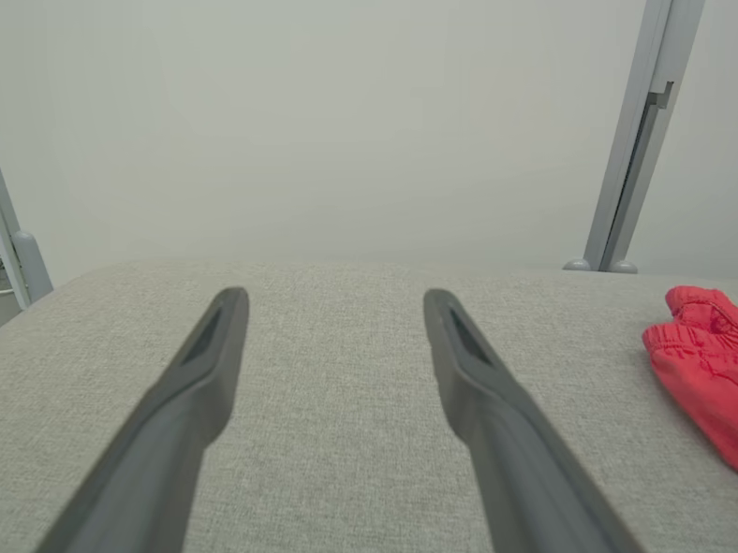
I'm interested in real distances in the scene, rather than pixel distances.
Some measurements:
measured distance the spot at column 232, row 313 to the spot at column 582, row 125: 0.66 m
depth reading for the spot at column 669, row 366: 0.26 m
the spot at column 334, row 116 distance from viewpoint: 0.65 m
